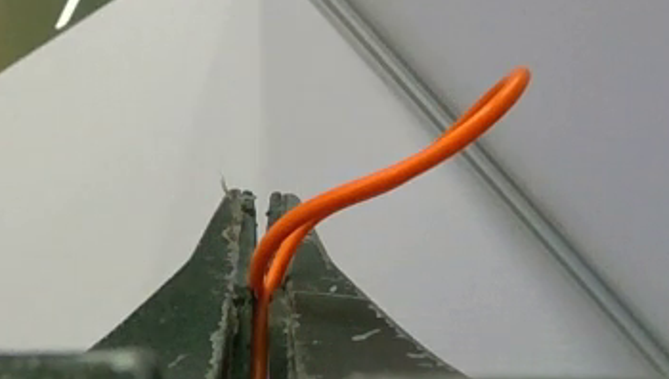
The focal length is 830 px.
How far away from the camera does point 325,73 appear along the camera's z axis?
3.371 ft

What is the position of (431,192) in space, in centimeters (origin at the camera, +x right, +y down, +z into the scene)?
(11.7, 0.1, 104.6)

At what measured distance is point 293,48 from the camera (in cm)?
101.3

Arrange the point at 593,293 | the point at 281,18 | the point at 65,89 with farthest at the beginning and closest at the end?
the point at 593,293 → the point at 281,18 → the point at 65,89

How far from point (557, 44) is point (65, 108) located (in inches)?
21.75

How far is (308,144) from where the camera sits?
0.973 m

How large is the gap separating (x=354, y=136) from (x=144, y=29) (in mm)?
286

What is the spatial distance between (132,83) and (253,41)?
0.578 ft

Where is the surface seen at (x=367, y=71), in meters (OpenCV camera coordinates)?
(0.041, -0.153, 1.065)

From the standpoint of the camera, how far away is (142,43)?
89.8cm

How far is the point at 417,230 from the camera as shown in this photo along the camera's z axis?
1009mm

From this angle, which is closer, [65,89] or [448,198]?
[65,89]

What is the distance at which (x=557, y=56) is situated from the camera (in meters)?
0.966

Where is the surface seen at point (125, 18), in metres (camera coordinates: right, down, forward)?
(-0.235, -0.191, 0.896)

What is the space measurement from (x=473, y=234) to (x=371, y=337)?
3.227 ft

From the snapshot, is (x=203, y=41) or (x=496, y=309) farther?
(x=496, y=309)

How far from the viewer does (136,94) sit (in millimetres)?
872

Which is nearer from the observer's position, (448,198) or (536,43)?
(536,43)

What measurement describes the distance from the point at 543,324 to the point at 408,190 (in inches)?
9.30

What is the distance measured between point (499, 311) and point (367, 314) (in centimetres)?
96.7

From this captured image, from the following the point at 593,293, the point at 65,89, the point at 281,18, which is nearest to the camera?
the point at 65,89

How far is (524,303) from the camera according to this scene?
3.463 feet

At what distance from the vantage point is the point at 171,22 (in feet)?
3.044
